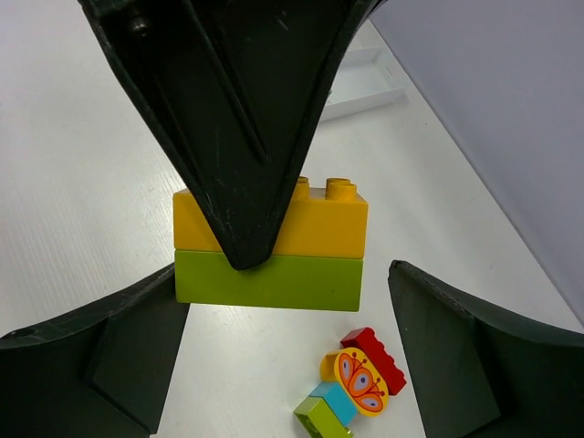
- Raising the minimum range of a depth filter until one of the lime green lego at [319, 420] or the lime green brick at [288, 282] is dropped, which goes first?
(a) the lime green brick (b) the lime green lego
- a
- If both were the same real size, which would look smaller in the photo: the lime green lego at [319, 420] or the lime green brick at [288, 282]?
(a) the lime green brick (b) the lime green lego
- b
